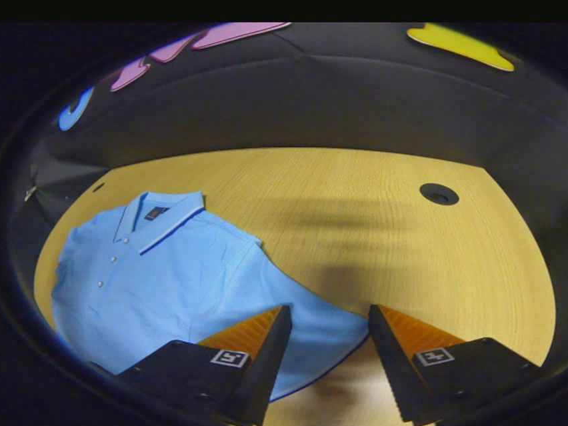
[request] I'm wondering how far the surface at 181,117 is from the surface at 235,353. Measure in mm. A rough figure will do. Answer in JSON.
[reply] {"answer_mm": 476}
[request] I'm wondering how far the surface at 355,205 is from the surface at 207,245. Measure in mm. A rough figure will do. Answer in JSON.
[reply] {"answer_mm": 186}
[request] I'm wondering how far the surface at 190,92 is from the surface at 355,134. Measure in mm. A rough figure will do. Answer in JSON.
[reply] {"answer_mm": 332}
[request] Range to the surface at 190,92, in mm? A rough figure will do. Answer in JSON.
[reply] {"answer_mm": 319}
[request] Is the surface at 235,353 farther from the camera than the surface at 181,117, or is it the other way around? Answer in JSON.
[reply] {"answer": "surface at 181,117"}
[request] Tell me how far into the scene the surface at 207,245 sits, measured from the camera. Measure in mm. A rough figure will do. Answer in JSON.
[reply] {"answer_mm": 228}
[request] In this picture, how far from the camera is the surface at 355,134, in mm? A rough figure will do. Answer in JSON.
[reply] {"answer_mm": 352}
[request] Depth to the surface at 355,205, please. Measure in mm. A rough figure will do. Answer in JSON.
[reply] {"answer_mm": 257}
